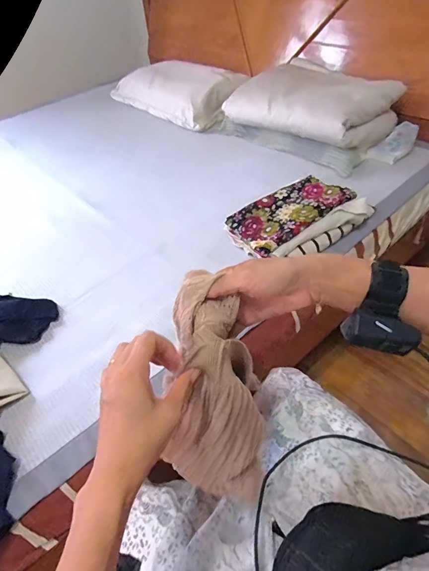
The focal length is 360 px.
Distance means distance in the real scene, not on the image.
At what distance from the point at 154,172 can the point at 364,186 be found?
2.445ft

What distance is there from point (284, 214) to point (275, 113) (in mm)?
460

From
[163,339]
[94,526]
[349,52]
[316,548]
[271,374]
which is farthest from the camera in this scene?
[349,52]

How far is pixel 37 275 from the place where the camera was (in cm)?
96.7

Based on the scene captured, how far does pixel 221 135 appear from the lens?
134.6 cm

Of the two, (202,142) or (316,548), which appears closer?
(316,548)

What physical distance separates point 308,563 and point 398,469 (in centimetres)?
22.4

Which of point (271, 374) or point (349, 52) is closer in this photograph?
point (271, 374)

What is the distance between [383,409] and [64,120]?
1626 mm

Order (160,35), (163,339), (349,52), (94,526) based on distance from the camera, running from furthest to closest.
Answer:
(160,35) → (349,52) → (163,339) → (94,526)

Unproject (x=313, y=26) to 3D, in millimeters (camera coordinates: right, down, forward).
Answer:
(392, -1029, 1417)

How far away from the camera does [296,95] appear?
1.109m

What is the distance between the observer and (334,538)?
39.5 cm

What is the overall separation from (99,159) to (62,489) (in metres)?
1.166

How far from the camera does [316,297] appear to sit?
1.239 feet

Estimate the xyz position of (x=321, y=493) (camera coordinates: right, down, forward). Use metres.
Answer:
(0.155, 0.305, 0.523)

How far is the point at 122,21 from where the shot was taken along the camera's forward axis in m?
2.173

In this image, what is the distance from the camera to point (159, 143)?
1412mm

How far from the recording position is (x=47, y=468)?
1.885 feet

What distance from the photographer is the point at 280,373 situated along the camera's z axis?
0.685m

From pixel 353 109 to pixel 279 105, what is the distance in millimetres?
219

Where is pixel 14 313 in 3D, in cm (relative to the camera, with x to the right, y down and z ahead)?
(-42.6, 5.9, 76.3)

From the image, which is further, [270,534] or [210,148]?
[210,148]
